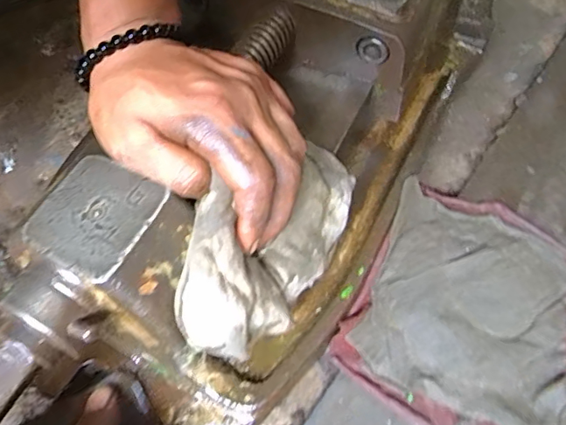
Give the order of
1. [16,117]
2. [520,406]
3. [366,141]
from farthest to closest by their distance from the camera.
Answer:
[16,117]
[366,141]
[520,406]

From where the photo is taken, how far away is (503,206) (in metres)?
0.368

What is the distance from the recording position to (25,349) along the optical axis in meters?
0.214

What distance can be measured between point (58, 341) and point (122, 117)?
0.103m

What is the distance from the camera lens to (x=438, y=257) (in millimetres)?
344

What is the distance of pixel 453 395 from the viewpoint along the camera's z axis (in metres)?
0.301

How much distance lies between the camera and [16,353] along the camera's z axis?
0.213m

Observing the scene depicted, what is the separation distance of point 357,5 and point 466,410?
256 mm

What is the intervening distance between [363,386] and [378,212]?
116 millimetres

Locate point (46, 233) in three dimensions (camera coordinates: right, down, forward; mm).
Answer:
(-108, 9, 227)

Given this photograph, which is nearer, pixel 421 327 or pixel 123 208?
pixel 123 208

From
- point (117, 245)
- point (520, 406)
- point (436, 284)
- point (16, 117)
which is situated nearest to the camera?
point (117, 245)

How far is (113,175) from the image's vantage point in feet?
0.802

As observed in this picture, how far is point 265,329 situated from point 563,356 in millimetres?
188

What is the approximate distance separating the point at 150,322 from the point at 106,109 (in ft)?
0.338

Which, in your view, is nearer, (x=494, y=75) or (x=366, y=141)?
(x=366, y=141)

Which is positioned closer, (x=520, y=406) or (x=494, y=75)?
(x=520, y=406)

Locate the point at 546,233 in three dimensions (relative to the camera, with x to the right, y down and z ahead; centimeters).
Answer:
(18.4, 1.4, 35.7)

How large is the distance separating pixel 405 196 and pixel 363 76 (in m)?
0.090

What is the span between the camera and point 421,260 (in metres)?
0.342

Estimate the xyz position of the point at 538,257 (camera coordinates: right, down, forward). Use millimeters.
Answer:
(173, 29, 347)

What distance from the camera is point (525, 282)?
33.4 centimetres

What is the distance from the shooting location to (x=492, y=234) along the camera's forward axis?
355mm
